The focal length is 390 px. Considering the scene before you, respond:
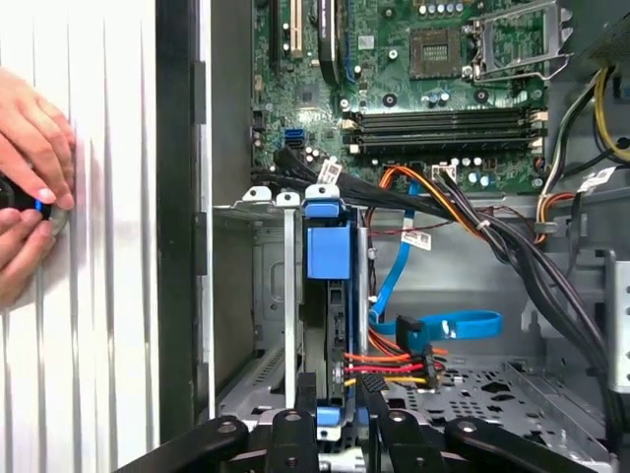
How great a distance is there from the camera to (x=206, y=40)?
0.646 ft

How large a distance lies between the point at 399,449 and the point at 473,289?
273 mm

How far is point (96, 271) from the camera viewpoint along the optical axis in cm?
39.0

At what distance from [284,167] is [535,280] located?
0.611 feet

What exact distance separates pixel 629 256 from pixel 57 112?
0.48m

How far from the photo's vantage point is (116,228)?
1.274ft

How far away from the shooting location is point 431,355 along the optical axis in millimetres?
204

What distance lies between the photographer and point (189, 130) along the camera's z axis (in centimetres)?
19.2

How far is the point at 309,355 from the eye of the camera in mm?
205

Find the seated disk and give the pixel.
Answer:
(328, 296)

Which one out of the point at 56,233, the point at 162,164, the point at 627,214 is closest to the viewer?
the point at 162,164

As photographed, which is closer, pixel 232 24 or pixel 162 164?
pixel 162 164

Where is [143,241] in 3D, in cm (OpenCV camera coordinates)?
(-16.7, 0.1, 38.4)

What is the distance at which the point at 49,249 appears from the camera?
15.33 inches

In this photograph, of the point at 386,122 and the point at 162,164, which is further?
the point at 386,122

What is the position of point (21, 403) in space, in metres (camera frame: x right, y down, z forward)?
(-0.302, 0.168, 0.400)

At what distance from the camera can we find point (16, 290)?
1.247ft

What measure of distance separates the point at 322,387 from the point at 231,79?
225 millimetres
